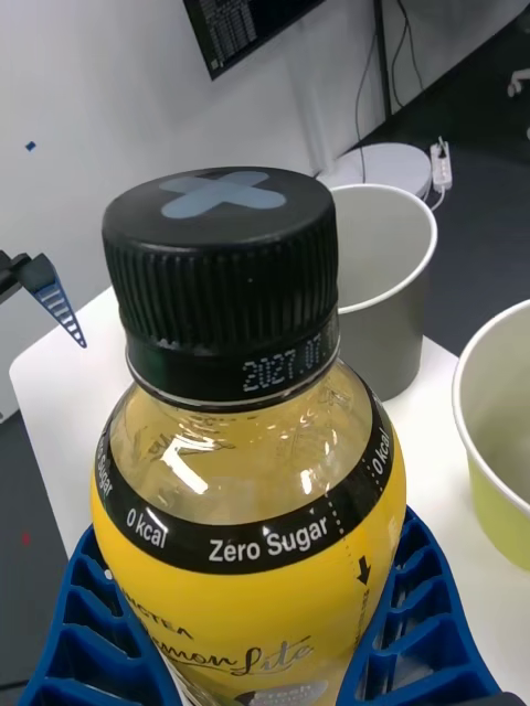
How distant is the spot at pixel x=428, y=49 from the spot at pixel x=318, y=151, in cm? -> I get 92.2 cm.
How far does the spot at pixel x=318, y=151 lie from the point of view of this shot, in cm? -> About 224.7 cm from the camera.
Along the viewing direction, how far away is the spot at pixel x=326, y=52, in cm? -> It's 201.2 cm away.
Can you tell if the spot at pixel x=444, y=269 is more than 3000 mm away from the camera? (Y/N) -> N
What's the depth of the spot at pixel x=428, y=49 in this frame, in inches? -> Approximately 94.1 in.
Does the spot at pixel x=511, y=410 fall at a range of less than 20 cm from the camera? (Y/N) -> N
